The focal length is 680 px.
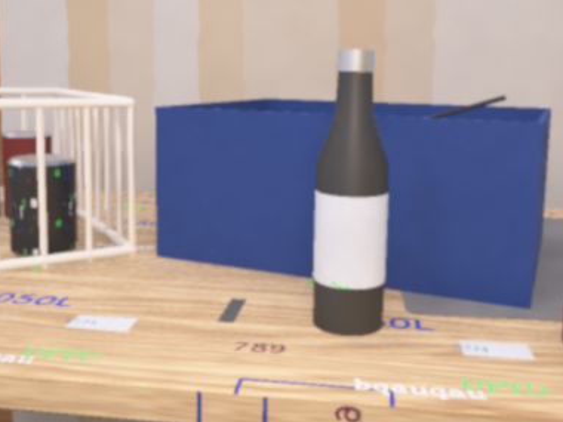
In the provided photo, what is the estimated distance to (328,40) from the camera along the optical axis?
124.2 cm

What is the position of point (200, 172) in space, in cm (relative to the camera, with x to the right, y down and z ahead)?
(-8.7, -4.2, 73.5)

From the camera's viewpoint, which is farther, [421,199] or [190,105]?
[190,105]

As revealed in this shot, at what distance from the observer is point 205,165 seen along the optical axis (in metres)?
0.73

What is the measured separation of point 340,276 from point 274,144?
0.19 meters

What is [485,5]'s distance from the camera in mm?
1193

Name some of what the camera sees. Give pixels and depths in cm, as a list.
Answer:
- can [55,205]: 75.8 cm

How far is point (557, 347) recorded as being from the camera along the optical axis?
0.55 m

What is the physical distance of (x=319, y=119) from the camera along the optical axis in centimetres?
67.1

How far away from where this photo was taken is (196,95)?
129.5cm

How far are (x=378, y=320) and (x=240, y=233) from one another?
21.2cm

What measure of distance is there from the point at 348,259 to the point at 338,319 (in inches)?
2.00

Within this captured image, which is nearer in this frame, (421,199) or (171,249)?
(421,199)

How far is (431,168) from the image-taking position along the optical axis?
0.64 metres

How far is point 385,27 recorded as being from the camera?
48.15 inches

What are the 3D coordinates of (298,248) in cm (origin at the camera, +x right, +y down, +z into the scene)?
(1.8, 3.8, 70.6)

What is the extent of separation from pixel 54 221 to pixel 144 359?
1.007ft
